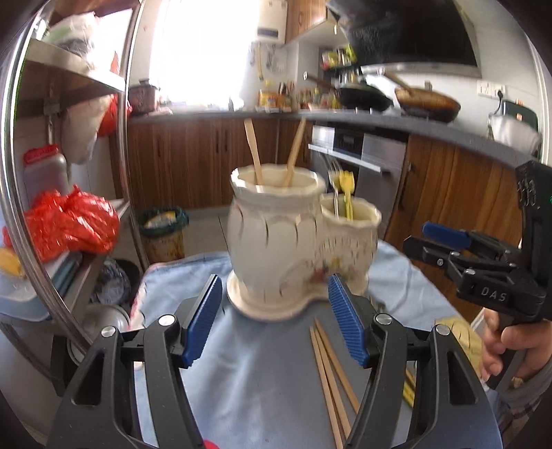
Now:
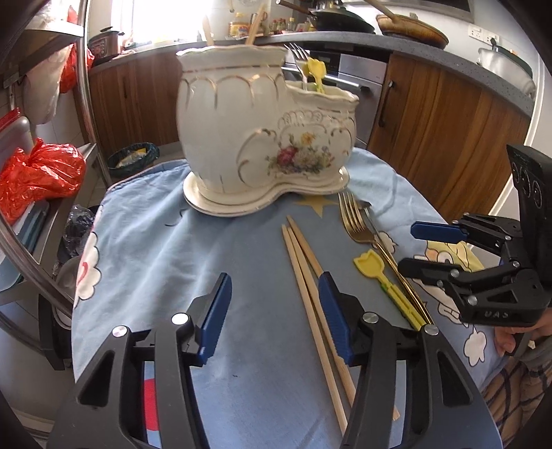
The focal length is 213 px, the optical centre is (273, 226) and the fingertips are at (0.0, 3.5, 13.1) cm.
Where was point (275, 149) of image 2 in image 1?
[310, 271]
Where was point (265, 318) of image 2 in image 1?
[293, 401]
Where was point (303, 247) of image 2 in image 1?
[326, 346]
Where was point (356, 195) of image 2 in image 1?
[374, 295]
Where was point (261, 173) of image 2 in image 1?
[297, 289]
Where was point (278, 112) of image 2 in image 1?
[316, 245]
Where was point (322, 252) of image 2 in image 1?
[342, 351]
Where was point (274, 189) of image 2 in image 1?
[306, 297]
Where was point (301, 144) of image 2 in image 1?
[331, 265]
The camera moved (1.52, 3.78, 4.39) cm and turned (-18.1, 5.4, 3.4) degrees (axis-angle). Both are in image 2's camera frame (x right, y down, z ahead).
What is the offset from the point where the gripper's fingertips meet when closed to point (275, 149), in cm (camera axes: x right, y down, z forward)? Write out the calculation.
Match in image 1: (310, 271)
Lens distortion: too large to triangulate
Depth by eye ≈ 15.7 cm
Right of the camera ≈ 0.2 cm
Down from the camera ≈ -6.0 cm
Offset = (right, down, depth) − fingertips = (0.2, -6.0, 15.7) − (0.0, 3.5, 13.1) = (0.2, -9.5, 2.6) cm
Between the fingers? no
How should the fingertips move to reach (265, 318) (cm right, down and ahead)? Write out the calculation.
Match in image 1: (293, 401)
Lens distortion: too large to triangulate
Depth by eye ≈ 13.4 cm
Right of the camera ≈ -0.5 cm
Down from the camera ≈ 6.2 cm
Offset = (right, down, depth) − fingertips = (-0.5, 6.2, 13.4) − (0.0, 3.5, 13.1) = (-0.5, 2.7, 0.3) cm
Between the fingers? no
